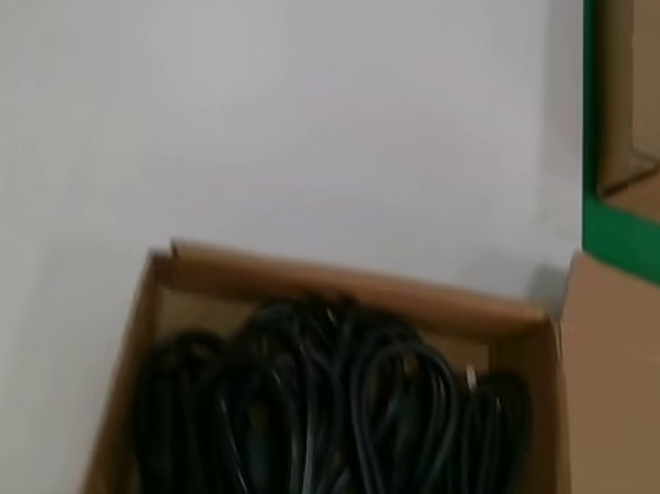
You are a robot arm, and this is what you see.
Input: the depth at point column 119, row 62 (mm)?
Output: 338 mm.
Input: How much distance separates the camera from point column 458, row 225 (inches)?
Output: 14.6 in.
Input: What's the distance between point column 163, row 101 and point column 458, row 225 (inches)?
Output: 6.8 in.
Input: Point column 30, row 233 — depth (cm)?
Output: 29.5 cm.
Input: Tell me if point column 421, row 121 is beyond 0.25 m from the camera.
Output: Yep.
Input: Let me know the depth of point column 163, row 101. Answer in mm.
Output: 339 mm.
